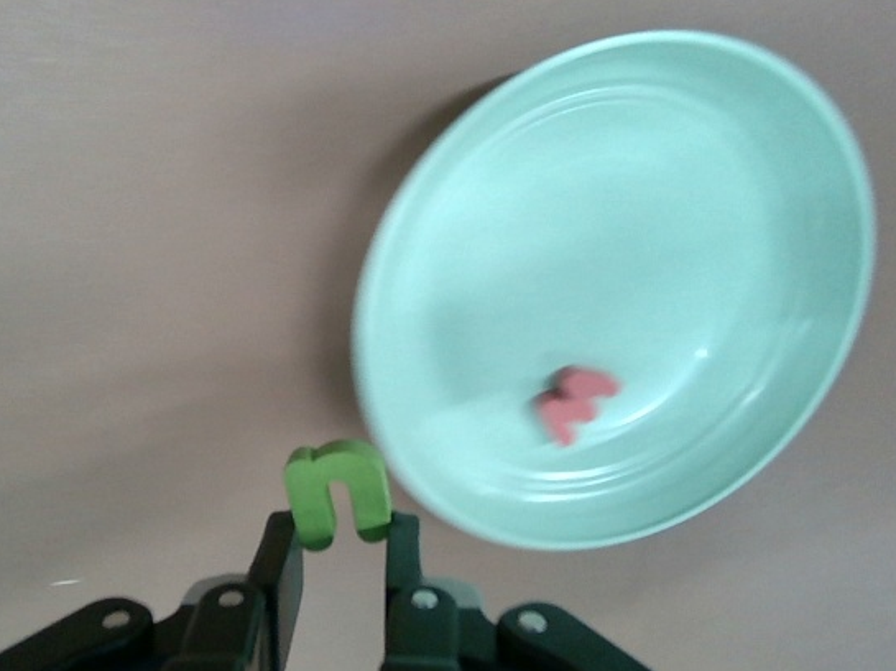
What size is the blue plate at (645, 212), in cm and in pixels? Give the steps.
Actual span ≈ 19.7 cm
Edges: (411, 492), (816, 87)
Span in pixels = sqrt((816 - 411)^2 + (492 - 87)^2) = 573 px
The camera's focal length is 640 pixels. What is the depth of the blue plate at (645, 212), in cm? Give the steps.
Distance = focal length * actual span / span in pixels = 640 * 19.7 / 573 = 22.0 cm
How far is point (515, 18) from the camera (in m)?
0.212
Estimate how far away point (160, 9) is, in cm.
19.3
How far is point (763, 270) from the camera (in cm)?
25.5
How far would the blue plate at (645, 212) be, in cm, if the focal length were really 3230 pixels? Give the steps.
Distance = focal length * actual span / span in pixels = 3230 * 19.7 / 573 = 111.0 cm
